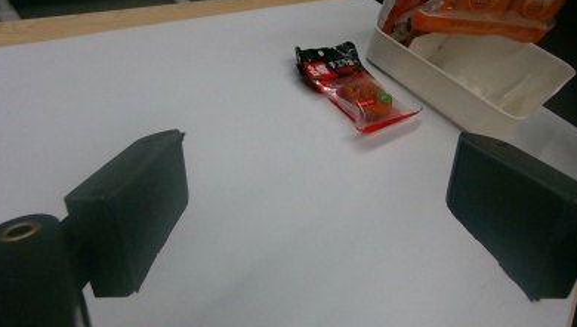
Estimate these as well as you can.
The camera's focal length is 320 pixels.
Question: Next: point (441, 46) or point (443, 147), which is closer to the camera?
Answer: Point (443, 147).

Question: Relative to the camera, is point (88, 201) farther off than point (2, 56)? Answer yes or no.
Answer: No.

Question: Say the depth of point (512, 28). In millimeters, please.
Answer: 386 mm.

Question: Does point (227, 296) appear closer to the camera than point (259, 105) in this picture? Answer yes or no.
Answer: Yes.

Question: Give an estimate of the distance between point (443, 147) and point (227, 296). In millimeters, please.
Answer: 298 mm.

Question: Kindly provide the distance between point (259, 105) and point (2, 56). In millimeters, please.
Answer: 234 mm.

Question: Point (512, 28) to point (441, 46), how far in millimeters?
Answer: 116 mm.

